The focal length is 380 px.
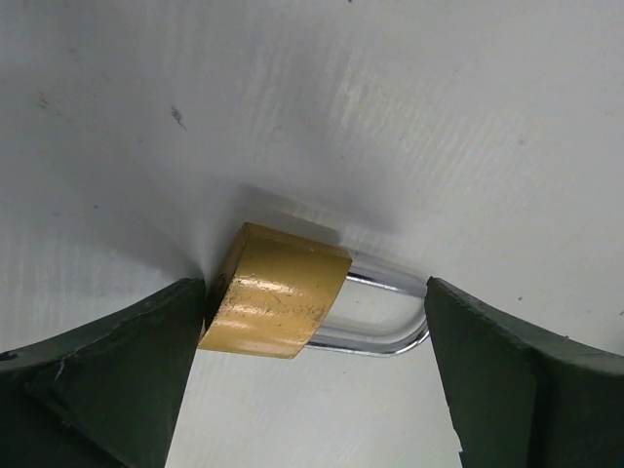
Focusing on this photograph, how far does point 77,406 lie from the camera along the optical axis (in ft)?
0.236

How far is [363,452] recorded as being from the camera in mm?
265

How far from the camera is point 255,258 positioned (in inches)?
5.19

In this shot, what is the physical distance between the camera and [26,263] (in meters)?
0.127

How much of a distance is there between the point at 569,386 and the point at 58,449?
0.091 m

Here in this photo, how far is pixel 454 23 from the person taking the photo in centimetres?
12.3

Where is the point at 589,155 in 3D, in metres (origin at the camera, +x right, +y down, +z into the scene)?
(0.126, -0.037, 0.172)

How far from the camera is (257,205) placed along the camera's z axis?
13.9 cm

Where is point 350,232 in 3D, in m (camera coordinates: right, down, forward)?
(0.016, -0.002, 0.158)

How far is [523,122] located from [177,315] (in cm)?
14.9

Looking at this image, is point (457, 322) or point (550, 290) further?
point (550, 290)

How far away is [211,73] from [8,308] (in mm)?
109

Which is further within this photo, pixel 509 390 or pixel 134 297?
pixel 134 297

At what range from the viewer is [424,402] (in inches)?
9.84

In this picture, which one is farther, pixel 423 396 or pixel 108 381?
pixel 423 396

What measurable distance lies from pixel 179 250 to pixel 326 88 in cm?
7.7

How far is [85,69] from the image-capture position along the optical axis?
0.103 metres

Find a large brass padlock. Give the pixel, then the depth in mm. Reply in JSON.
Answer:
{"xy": [278, 293], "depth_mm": 138}
